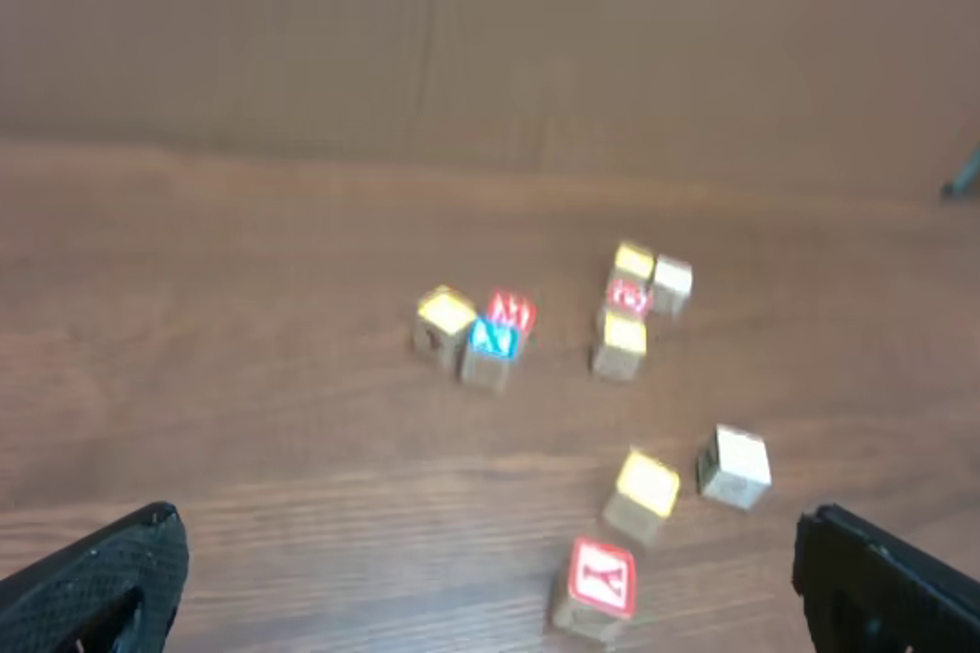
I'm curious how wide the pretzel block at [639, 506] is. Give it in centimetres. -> 3.0
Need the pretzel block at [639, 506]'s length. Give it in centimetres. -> 4.4
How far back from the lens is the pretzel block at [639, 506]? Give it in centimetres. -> 31.2
